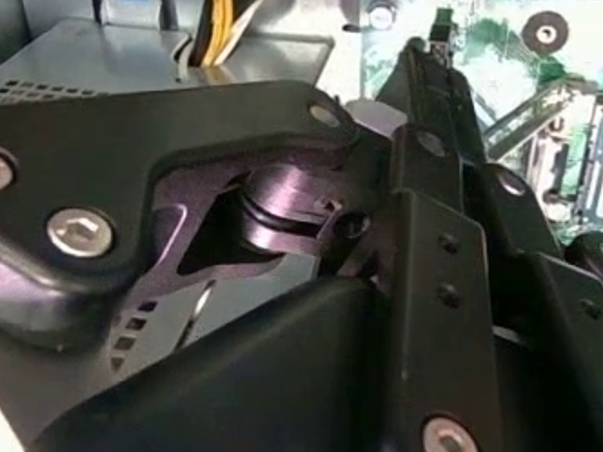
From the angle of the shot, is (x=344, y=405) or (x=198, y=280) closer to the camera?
(x=344, y=405)

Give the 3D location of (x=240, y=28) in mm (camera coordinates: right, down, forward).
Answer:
(-16, -53, 189)

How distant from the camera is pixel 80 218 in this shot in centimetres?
7.5

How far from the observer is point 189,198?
0.322 ft

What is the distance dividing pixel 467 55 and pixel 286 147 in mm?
104

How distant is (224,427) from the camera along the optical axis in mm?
66

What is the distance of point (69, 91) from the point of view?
0.19m

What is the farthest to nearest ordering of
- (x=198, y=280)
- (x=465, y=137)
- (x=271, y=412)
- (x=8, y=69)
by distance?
(x=8, y=69), (x=465, y=137), (x=198, y=280), (x=271, y=412)

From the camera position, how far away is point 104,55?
0.664 feet

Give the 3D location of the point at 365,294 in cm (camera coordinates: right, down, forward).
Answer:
(0.8, 0.8, 8.8)

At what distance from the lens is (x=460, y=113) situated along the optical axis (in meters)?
0.14

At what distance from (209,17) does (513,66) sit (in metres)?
0.08

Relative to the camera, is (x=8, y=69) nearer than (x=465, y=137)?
No

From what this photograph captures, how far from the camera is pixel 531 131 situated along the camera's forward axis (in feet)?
0.64

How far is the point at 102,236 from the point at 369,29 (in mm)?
134

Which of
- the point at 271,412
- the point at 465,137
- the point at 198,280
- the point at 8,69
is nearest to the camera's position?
the point at 271,412

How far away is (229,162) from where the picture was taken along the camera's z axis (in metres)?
0.10

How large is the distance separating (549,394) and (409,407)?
0.03m

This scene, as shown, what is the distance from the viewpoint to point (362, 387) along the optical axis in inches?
2.94

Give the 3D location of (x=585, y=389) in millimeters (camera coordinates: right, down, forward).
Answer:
(31, 18, 79)

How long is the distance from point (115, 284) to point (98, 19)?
0.17m

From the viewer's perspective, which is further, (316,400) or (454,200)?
(454,200)

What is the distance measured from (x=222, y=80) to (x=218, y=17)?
0.074 ft
